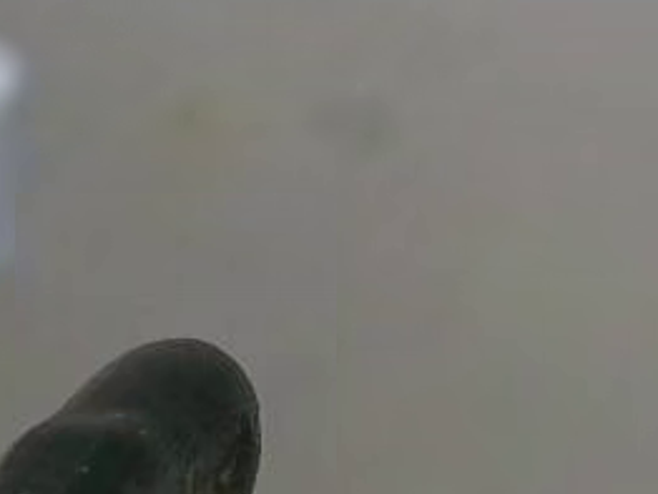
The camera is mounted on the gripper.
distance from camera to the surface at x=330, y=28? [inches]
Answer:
Approximately 12.5 in.
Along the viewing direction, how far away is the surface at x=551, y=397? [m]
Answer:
The depth is 0.313 m.
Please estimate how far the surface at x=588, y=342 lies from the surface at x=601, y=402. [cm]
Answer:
It comes to 2.0 cm.
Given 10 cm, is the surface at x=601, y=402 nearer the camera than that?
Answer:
nope
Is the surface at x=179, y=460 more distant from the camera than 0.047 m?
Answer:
yep
